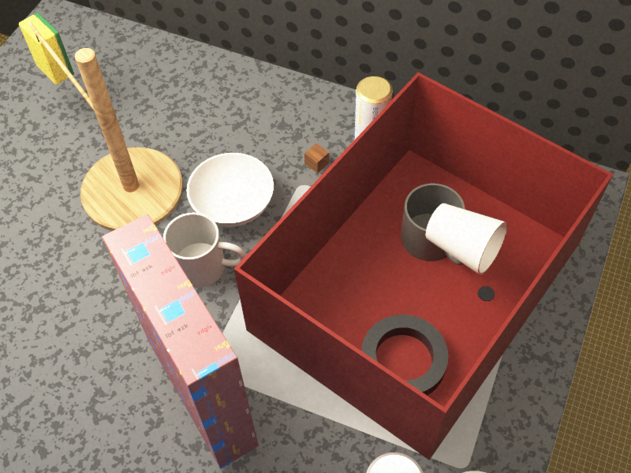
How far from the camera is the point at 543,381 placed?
1.071 meters

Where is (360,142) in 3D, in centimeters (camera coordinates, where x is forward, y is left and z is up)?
(108.7, -6.1, 12.7)

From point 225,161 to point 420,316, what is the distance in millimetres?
378

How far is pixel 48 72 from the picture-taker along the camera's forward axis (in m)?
1.214

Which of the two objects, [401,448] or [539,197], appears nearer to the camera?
[401,448]

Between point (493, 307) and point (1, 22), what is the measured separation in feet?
6.173

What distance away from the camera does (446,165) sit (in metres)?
1.247

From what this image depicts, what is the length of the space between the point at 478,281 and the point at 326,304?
0.218m

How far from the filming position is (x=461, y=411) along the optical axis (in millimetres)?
1036

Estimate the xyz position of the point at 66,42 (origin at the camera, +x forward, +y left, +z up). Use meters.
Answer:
(1.424, 0.438, 0.342)

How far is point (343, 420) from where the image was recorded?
1046mm

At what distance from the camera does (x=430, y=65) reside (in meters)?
1.397

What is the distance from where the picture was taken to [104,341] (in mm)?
1113

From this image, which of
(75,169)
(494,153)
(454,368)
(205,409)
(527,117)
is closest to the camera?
(205,409)

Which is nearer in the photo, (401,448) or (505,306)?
(401,448)

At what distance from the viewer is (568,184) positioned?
1100 mm

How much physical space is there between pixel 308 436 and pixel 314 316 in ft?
0.555
